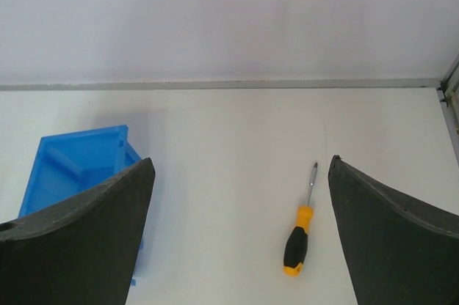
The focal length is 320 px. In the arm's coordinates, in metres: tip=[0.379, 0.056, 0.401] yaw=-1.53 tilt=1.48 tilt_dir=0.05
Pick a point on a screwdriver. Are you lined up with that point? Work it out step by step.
Screwdriver: at (296, 249)
Where the gripper would land if lowered vertically: (276, 285)
Offset right in the image ≈ 0.033 m
Offset up in the image ≈ 0.044 m
Image right, in the arm's axes = (cos(yaw), sin(yaw)) = (cos(-1.53), sin(-1.53)) = (0.041, -0.999)
Image up, in the arm's axes = (-sin(yaw), cos(yaw)) = (0.999, 0.041)
Move = offset right × image right + offset up × image up = 0.033 × (0.041, -0.999) + 0.044 × (0.999, 0.041) = (0.045, -0.031) m
New position = tip + move = (0.379, 0.056) + (0.045, -0.031) = (0.424, 0.025) m
Distance to move = √(0.045² + (-0.031)²) = 0.055 m
Lined up (within 0.02 m)? 0.055 ≥ 0.02, so no
